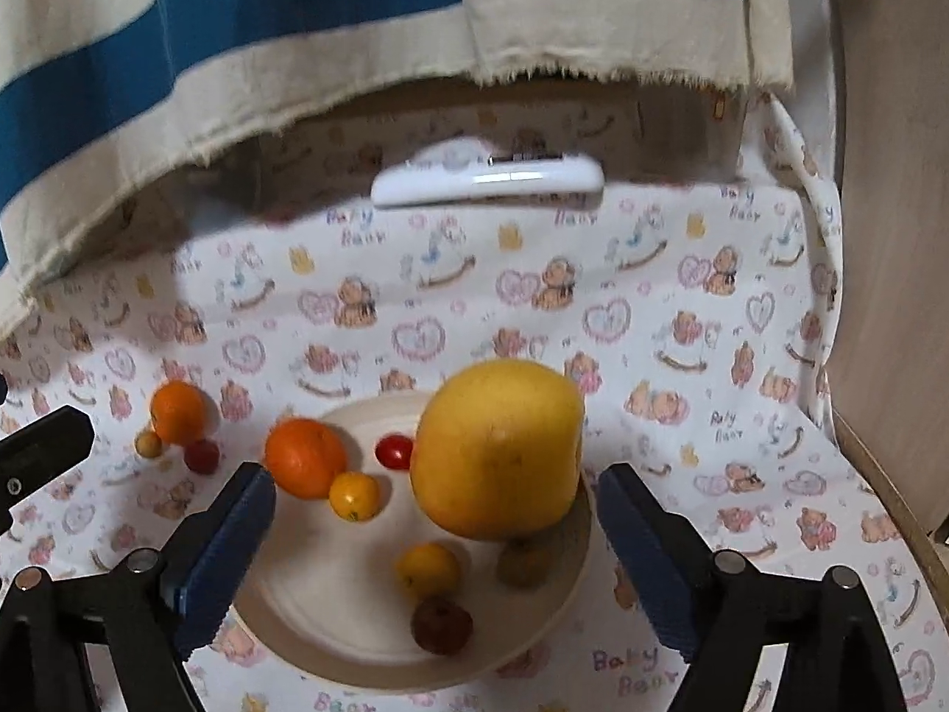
Prompt: Direction check: does moving the large yellow fruit @ (500, 436) to the plate @ (324, 601) mean going left or right in the image?
Response: left

Prompt: On screen, must the plate @ (324, 601) move down or up to reach the large yellow fruit @ (500, 436)?
Response: up

Prompt: Is the large yellow fruit @ (500, 436) under 4 cm wide? (yes/no)
Response: no

